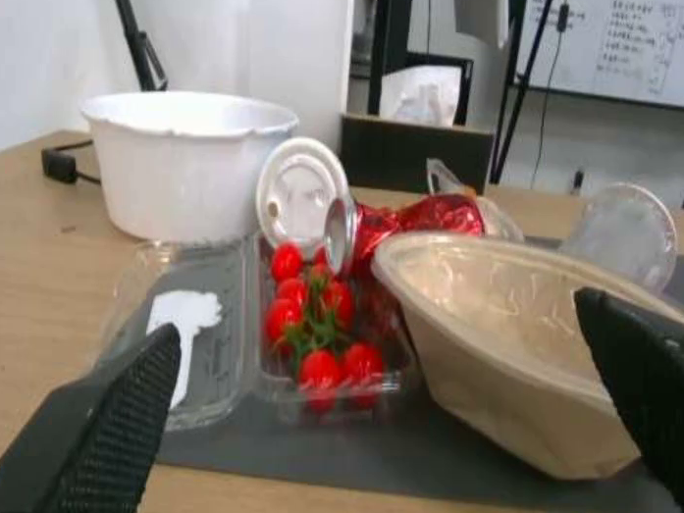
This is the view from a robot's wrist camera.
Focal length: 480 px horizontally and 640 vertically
From the camera's viewpoint, is the surface at 369,231 closer in than the surface at 579,19? True or false?
True.
How far is the surface at 214,298 from where the picture was taken? Report lengths in centimetres.
Around 37.2 cm.
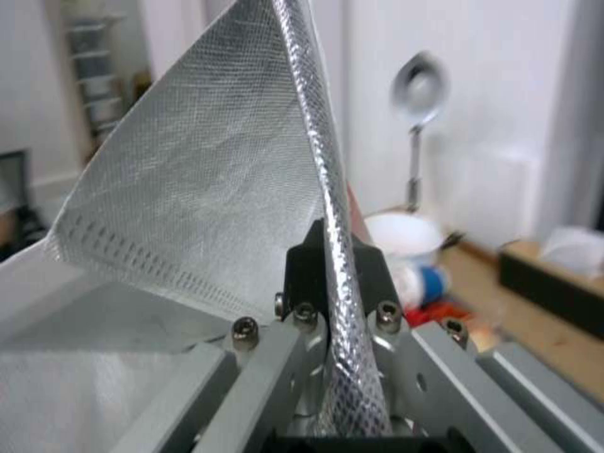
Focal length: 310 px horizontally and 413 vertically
How far is the surface at 312,83 from where the picture was taken? Report lengths in centimetres.
Around 12.5 cm.
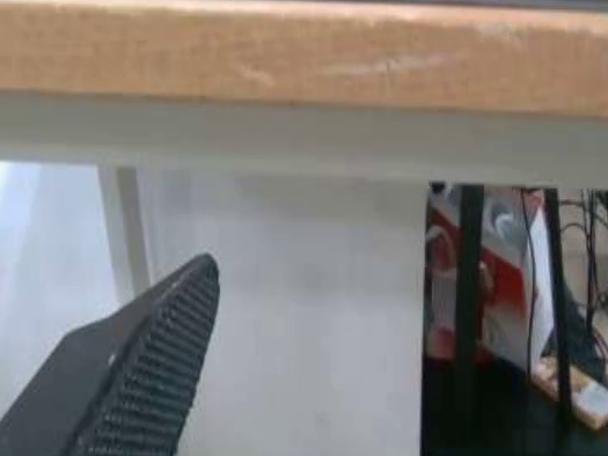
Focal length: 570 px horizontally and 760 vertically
How far is the surface at 247,26 from where the picture was taken? Report lengths in centimetres.
Around 17.4 cm.
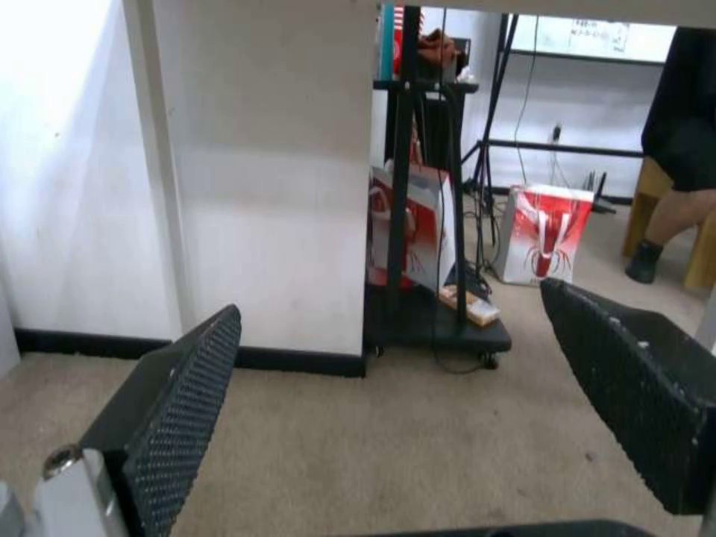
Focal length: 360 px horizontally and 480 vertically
How far is the surface at 586,130 from where the picture was taken? Report lengths in centimetres.
Around 277.7 cm.
